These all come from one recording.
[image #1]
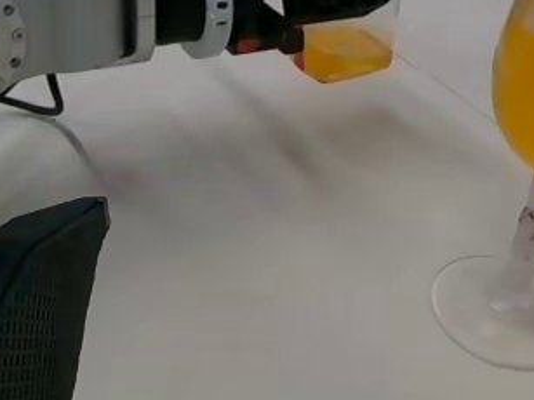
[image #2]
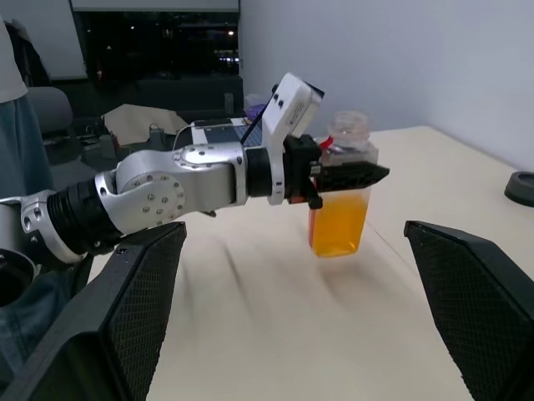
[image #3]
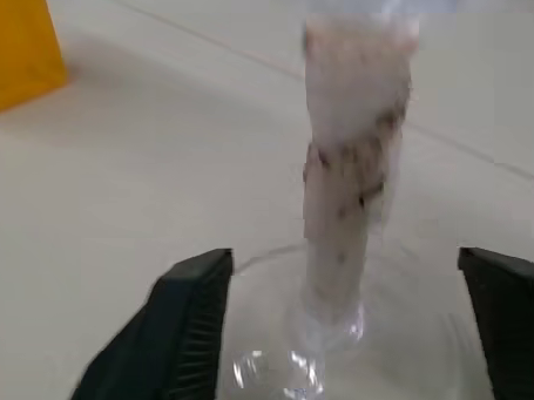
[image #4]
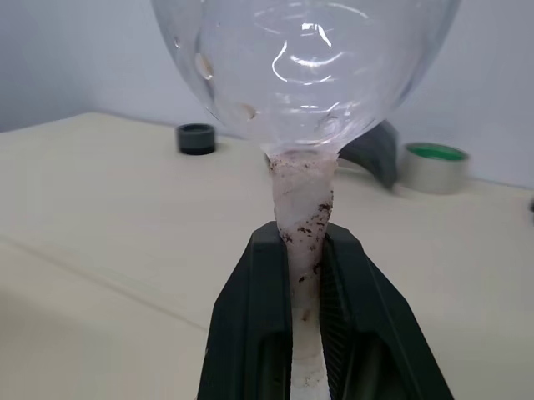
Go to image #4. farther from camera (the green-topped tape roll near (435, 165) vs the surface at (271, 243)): the green-topped tape roll near (435, 165)
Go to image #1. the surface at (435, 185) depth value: 384 millimeters
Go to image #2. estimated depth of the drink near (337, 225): 377 millimeters
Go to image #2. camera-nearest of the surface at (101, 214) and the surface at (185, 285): the surface at (101, 214)
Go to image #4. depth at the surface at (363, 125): 92 millimeters
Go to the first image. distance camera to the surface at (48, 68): 306 millimeters
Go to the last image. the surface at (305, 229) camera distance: 79 millimeters
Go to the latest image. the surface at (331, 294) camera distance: 72 millimeters
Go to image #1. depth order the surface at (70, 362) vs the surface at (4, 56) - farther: the surface at (4, 56)
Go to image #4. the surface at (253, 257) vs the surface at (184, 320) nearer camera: the surface at (253, 257)
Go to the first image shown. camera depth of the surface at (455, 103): 454 millimeters
